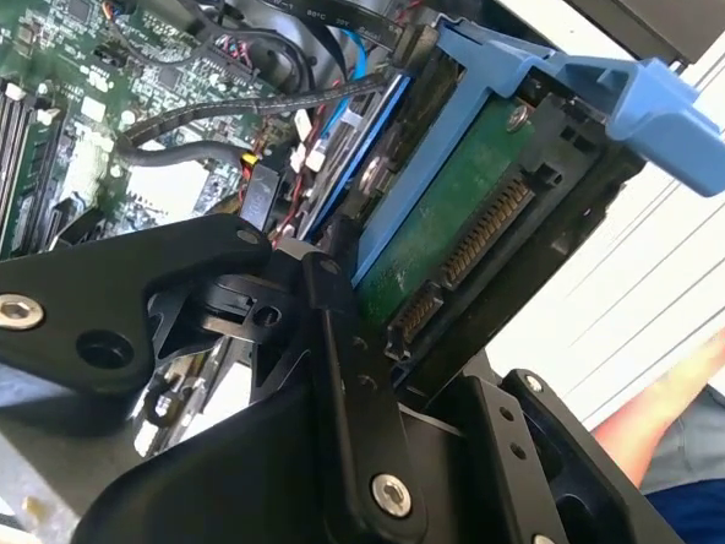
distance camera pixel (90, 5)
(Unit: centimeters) Around 28.3 cm.
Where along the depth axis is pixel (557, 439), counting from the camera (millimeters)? I'd estimate 108 mm.
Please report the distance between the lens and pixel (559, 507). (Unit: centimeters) Depth: 10.3 cm.
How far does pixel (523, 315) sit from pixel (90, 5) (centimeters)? It's about 37.6 cm.
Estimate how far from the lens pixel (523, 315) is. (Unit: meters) The depth is 0.410 m.
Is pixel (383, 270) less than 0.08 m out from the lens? no
